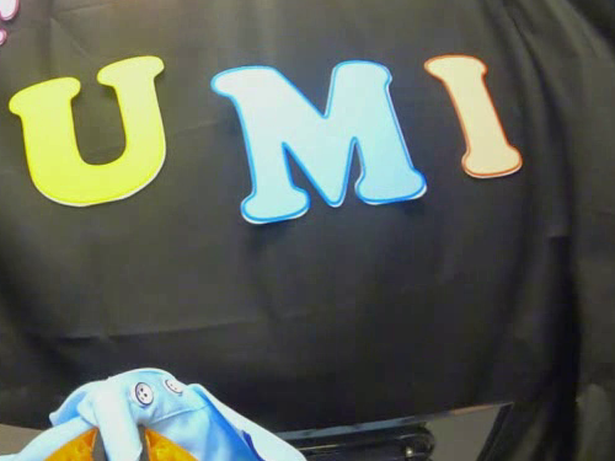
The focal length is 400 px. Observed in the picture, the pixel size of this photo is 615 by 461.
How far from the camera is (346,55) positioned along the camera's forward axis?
72.6 cm

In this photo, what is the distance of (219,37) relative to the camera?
2.259ft

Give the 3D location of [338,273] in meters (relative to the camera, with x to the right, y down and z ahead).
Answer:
(0.056, 0.082, 0.698)

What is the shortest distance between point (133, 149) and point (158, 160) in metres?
0.05

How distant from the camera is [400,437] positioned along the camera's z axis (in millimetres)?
294

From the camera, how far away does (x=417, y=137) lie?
750 millimetres

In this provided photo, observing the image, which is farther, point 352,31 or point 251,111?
point 352,31

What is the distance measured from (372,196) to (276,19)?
425 mm

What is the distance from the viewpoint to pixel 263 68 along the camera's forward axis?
0.65 metres

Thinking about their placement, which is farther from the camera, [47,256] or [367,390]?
[367,390]

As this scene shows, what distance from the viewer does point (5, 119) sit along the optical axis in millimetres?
616

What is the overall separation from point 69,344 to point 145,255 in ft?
0.86

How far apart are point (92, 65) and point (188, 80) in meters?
0.20

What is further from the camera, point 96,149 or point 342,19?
point 342,19

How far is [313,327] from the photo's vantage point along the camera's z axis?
69.4cm

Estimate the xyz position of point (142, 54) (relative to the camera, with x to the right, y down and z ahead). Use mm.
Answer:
(-279, -404, 673)

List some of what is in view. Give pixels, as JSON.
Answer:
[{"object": "light-blue garment", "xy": [250, 457]}, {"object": "light blue garment", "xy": [139, 409]}]

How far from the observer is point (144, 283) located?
2.164 feet
